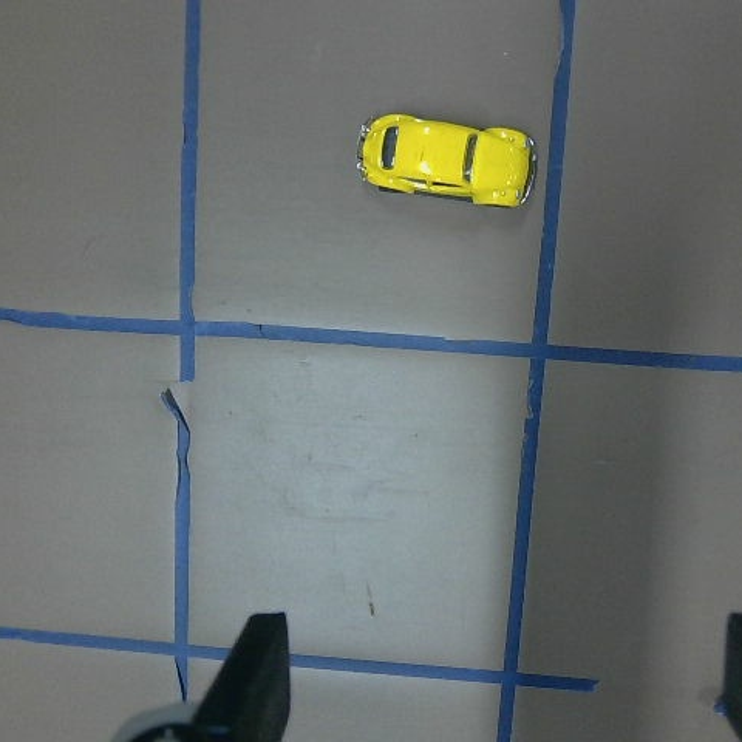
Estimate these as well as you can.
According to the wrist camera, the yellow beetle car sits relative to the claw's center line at 16.2 cm up.
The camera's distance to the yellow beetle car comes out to 43.9 cm.
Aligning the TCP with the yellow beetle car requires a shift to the left.
